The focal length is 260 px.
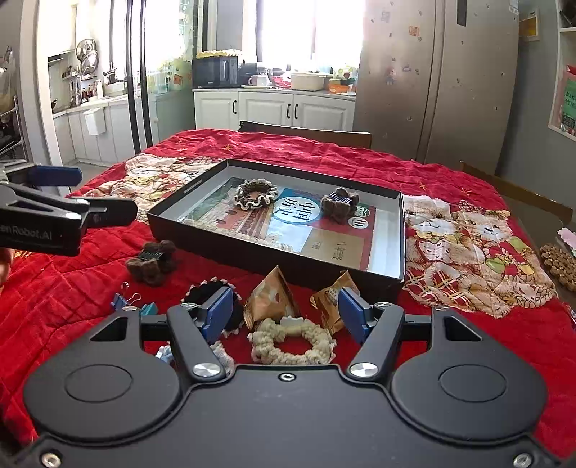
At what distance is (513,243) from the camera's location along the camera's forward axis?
0.349 metres

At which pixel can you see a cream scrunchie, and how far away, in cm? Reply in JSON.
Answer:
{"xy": [291, 343], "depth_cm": 22.3}

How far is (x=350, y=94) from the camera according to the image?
171.1 centimetres

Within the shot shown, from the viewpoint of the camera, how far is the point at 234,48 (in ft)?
6.667

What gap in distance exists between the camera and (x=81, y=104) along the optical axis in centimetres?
252.2

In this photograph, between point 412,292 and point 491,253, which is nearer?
point 412,292

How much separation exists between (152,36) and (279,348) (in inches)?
91.71

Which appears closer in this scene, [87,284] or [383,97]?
[87,284]

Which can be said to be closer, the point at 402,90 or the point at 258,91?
the point at 402,90

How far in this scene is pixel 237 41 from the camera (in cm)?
198.9

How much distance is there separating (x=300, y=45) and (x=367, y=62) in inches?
41.68

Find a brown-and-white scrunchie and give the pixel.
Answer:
[255,193]

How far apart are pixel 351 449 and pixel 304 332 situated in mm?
201

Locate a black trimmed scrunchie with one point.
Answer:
[205, 292]

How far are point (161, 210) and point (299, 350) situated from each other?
263mm

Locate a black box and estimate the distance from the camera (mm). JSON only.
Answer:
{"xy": [251, 252], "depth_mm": 283}

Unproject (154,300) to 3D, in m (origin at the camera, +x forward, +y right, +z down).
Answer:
(0.255, -0.140, 0.078)

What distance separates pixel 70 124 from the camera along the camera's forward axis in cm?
253.1

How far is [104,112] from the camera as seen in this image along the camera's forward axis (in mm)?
2215

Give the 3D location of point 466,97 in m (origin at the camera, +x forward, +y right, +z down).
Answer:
(1.074, 0.963, -0.689)

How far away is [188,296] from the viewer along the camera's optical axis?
25.1 centimetres
